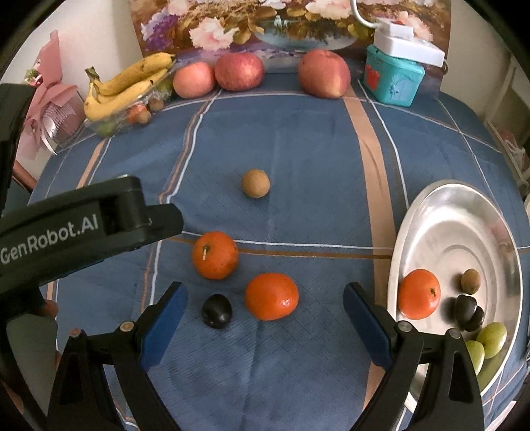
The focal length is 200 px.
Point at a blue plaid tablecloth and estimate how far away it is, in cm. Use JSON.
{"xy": [298, 139], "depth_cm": 21.3}
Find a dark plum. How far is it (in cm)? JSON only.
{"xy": [217, 311], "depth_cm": 13.9}
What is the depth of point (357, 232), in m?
0.169
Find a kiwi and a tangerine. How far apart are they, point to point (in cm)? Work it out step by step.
Kiwi: at (255, 183), depth: about 17.5 cm
Tangerine: at (272, 295), depth: about 12.9 cm
Difference in the image plane: about 8.5 cm
Depth difference = 17.5 - 12.9 = 4.6 cm
Straight-line distance = sqrt(difference in the image plane^2 + depth difference^2) = sqrt(8.5^2 + 4.6^2) = 9.7 cm
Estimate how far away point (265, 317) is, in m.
0.131
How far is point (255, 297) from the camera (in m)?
0.131
